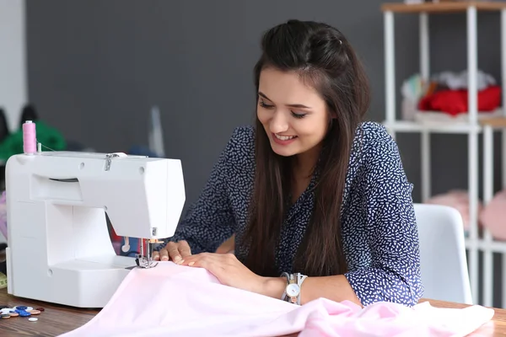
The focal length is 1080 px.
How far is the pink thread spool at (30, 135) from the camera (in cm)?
219.2
